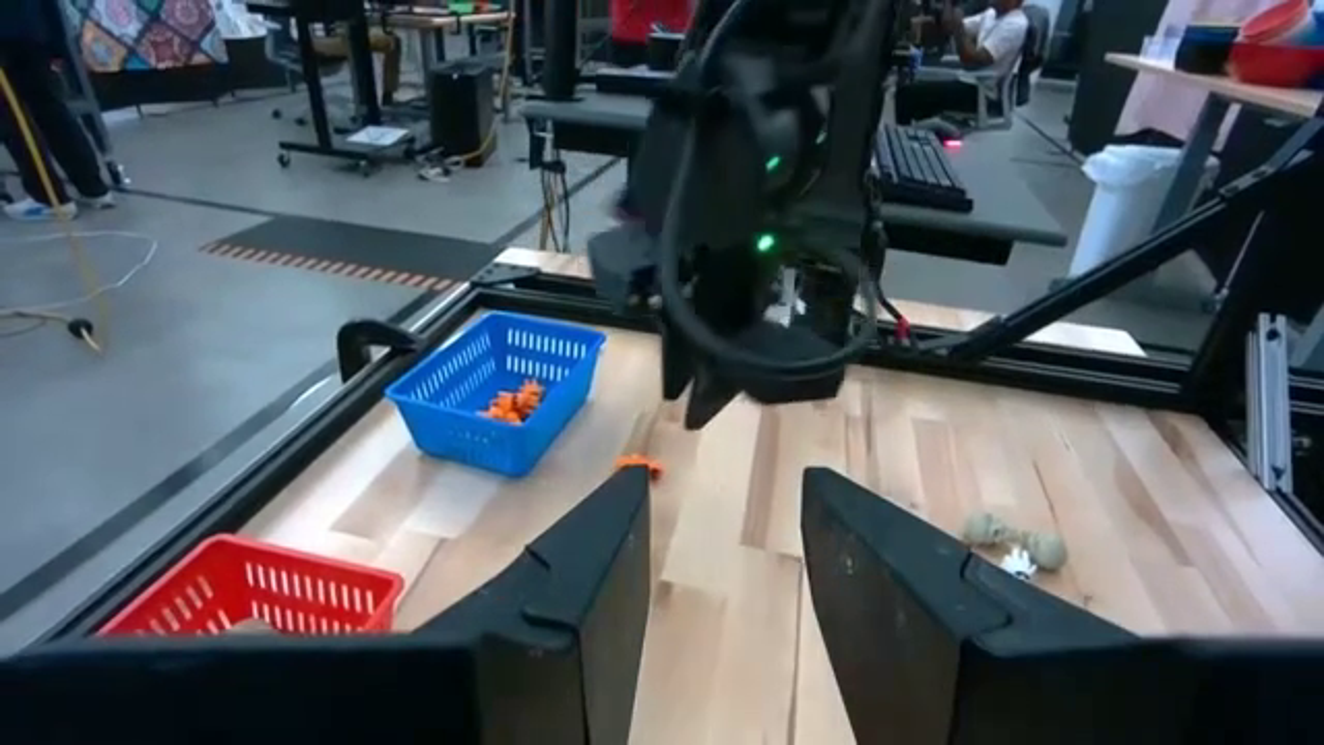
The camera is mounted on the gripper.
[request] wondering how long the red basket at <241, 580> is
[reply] 11.7 centimetres
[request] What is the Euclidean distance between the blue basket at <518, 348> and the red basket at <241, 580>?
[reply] 29.6 centimetres
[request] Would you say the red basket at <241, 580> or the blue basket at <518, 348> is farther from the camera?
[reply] The blue basket
